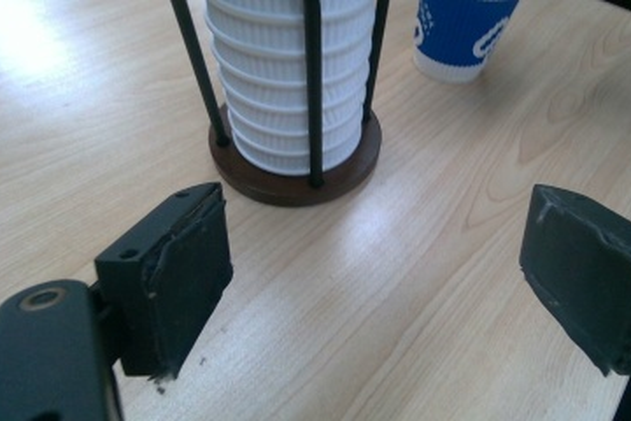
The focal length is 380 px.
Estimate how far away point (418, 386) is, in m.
0.167
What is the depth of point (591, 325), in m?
0.078
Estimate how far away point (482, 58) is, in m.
0.287
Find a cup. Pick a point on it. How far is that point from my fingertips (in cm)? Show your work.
Where the fingertips would meet: pixel (386, 217), depth ≈ 11.2 cm
Cup: pixel (460, 30), depth ≈ 26.2 cm
Forward = object depth - fingertip depth = 26.2 - 11.2 = 15.0 cm
Right of the fingertips ≈ 6.4 cm
Down from the fingertips ≈ -12.6 cm
Straight-line distance = √(forward² + right² + down²) = √(15.0² + 6.4² + (-12.6)²) = 20.6 cm
